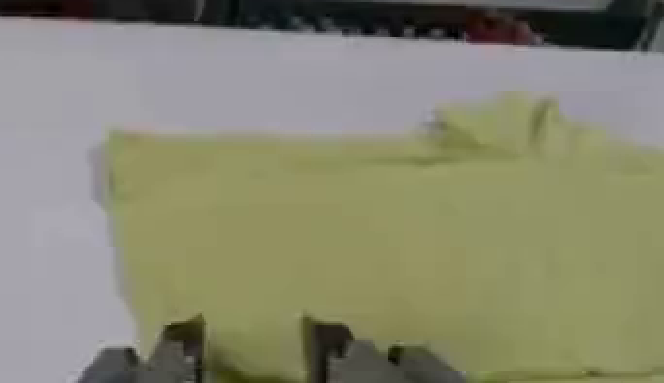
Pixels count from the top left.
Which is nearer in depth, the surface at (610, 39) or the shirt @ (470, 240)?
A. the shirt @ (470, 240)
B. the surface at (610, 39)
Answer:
A.
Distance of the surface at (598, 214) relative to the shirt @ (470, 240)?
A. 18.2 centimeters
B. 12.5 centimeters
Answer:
B.
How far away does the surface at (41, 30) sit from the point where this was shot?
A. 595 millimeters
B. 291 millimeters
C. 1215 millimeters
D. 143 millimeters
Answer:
A.
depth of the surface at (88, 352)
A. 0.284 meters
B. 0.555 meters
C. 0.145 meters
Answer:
A.
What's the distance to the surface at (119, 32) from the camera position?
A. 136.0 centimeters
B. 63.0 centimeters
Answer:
B.
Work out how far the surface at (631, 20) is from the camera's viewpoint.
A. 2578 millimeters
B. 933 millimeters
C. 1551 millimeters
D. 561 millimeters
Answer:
C.
